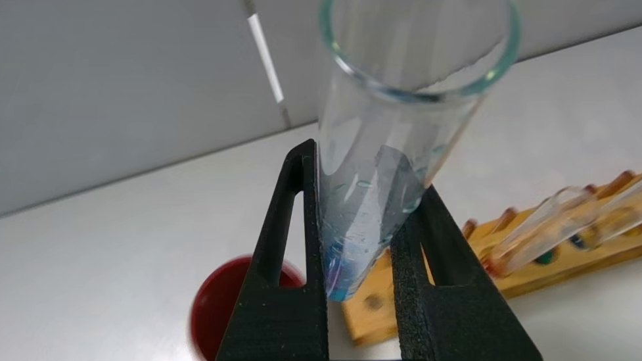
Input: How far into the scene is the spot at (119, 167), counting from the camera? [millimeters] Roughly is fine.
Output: about 427mm
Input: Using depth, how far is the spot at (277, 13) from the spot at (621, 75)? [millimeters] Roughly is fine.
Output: about 355mm
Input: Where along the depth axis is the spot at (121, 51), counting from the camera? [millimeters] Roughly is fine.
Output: about 308mm
